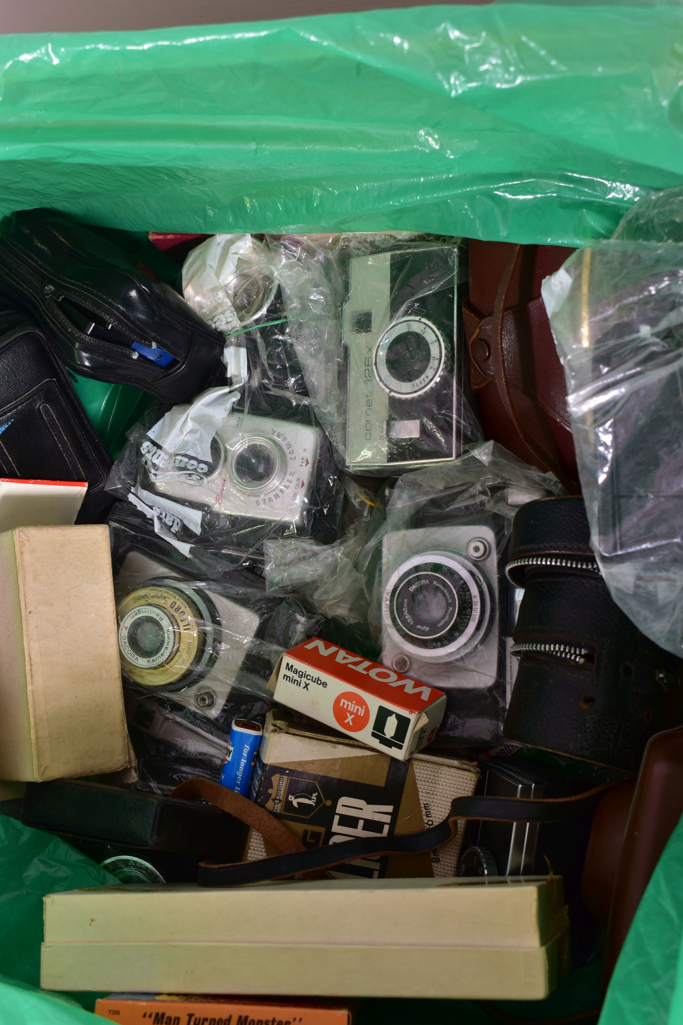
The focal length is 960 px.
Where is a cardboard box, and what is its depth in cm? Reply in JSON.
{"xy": [311, 938], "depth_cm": 42.0}
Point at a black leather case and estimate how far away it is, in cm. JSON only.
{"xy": [133, 818], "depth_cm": 51.1}
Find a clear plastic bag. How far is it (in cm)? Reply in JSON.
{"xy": [454, 585], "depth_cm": 55.2}
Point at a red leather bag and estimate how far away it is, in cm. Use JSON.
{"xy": [518, 356], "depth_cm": 52.8}
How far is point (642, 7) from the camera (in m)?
0.391
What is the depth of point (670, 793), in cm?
42.2
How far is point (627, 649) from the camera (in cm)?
45.1
